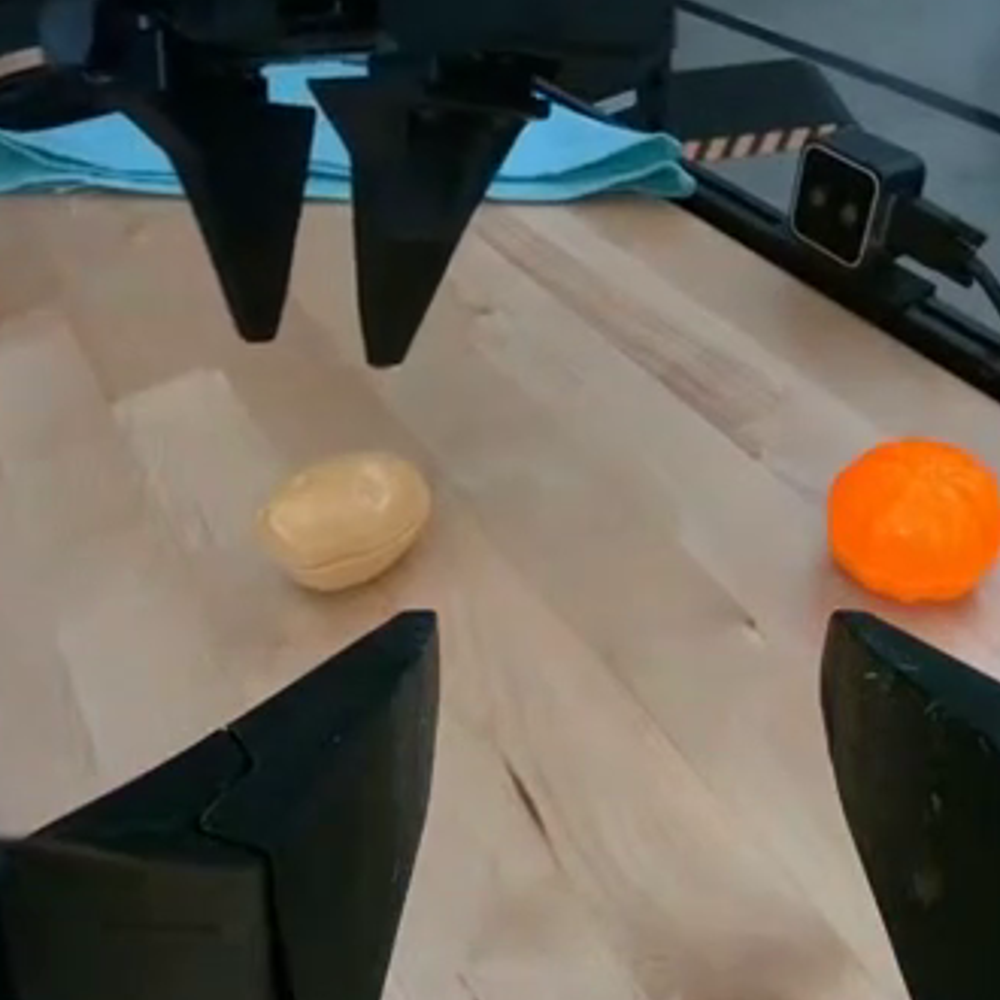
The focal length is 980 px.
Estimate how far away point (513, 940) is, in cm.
24.2
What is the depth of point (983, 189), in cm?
200.0
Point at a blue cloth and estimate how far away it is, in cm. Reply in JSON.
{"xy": [580, 156], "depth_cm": 50.6}
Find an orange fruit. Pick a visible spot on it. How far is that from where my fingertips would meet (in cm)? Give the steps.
Where the fingertips would meet: at (636, 654), depth ≈ 11.0 cm
Orange fruit: at (916, 513), depth ≈ 28.7 cm
Forward = object depth − fingertip depth = 28.7 − 11.0 = 17.7 cm
Right of the fingertips ≈ 9.9 cm
Down from the fingertips ≈ -1.0 cm
Distance = √(forward² + right² + down²) = √(17.7² + 9.9² + (-1.0)²) = 20.3 cm
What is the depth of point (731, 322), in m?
0.416
